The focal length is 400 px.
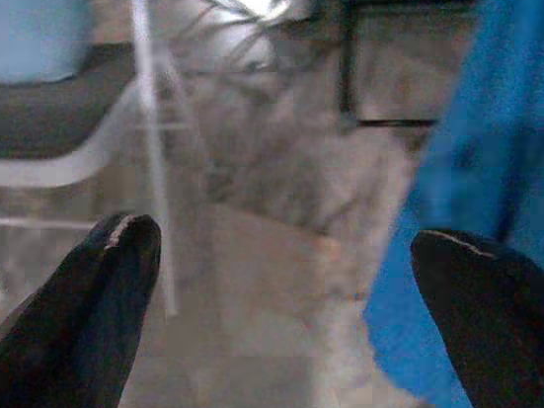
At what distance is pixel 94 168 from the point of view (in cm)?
55.5

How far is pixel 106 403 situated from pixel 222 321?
2.519 ft

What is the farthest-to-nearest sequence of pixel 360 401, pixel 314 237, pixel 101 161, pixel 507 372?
pixel 314 237
pixel 360 401
pixel 101 161
pixel 507 372

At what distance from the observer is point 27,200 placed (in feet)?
3.44

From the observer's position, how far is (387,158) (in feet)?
3.46

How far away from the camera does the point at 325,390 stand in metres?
0.71

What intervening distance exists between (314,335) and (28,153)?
57.5 centimetres

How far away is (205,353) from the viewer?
2.528 ft

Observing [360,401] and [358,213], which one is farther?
[358,213]

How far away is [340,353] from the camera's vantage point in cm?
74.9

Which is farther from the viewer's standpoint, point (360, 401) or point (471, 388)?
point (360, 401)

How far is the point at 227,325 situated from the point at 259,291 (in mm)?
94

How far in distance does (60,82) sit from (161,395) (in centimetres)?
57.5

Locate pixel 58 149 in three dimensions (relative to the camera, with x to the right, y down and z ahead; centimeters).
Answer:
(-28.5, -7.3, 53.3)

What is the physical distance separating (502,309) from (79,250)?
0.252ft

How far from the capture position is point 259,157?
1.10m

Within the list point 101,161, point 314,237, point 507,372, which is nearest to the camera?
point 507,372

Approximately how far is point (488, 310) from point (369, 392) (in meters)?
0.71

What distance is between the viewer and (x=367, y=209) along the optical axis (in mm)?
947

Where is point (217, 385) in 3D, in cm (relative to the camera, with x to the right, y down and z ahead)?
(-10.0, 33.5, 73.1)

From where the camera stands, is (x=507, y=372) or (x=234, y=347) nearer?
(x=507, y=372)

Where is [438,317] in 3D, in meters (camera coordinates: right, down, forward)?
(0.038, 0.026, 0.091)

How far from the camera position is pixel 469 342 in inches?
3.08
